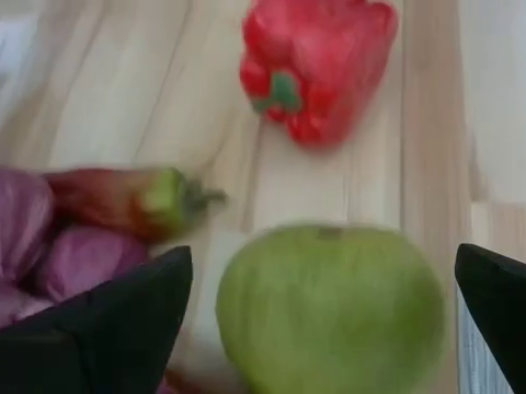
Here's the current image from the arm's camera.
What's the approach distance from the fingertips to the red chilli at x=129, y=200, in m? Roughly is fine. 0.06 m
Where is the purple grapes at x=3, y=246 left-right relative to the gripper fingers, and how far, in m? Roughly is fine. 0.12 m to the left
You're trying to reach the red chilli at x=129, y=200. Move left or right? Left
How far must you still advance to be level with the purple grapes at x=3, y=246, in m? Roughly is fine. 0.02 m
